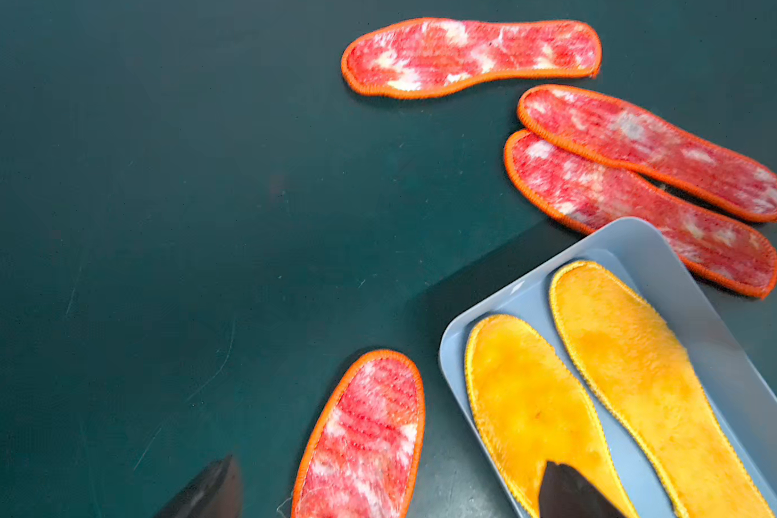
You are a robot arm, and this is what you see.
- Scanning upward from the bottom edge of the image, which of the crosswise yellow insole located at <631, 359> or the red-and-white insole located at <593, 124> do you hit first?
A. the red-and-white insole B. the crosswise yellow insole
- B. the crosswise yellow insole
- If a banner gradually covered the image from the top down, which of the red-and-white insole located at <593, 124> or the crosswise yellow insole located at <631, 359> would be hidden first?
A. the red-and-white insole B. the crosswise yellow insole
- A. the red-and-white insole
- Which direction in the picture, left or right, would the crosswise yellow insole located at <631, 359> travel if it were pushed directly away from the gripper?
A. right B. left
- A. right
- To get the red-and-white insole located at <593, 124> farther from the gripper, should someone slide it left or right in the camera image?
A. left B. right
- B. right
